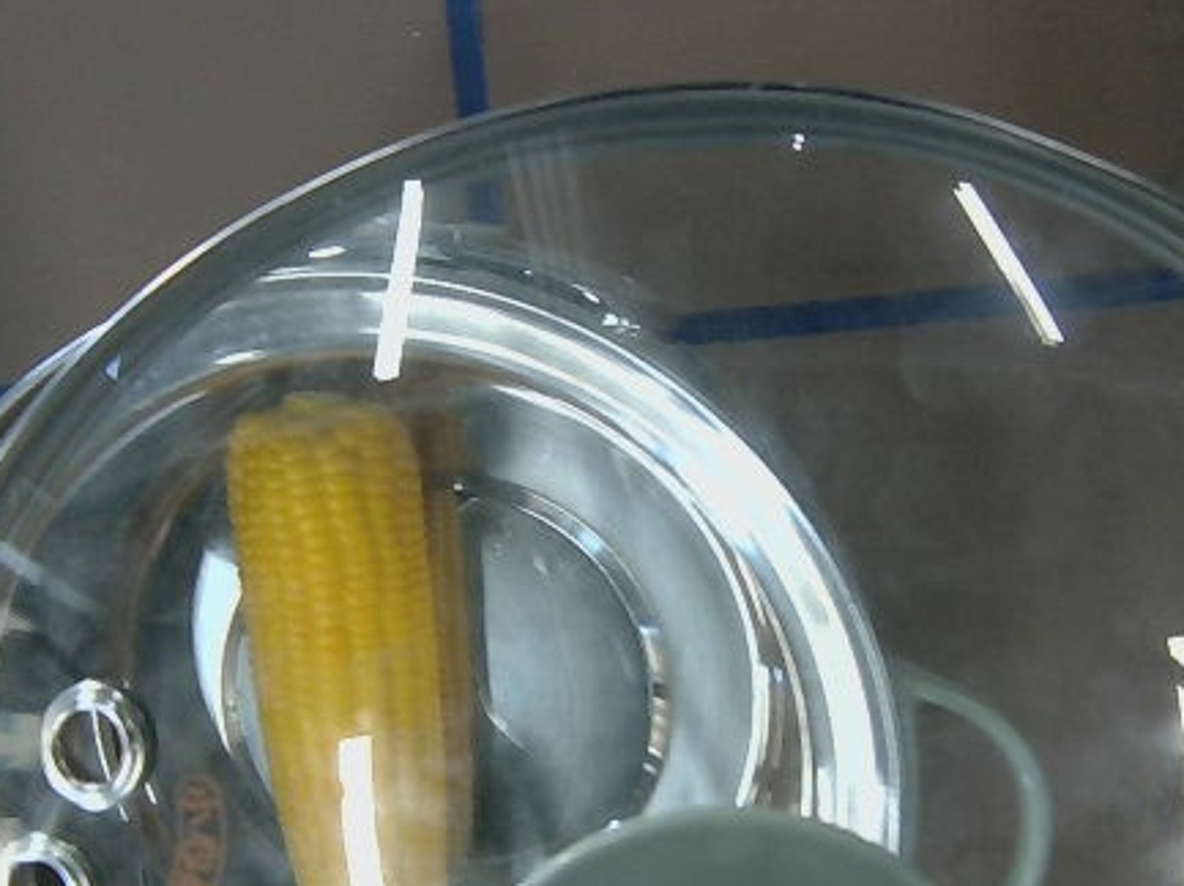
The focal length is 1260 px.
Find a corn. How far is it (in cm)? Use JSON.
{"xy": [337, 529], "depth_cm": 25.3}
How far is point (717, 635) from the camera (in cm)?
29.6
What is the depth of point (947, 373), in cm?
39.9
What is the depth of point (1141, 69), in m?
0.378
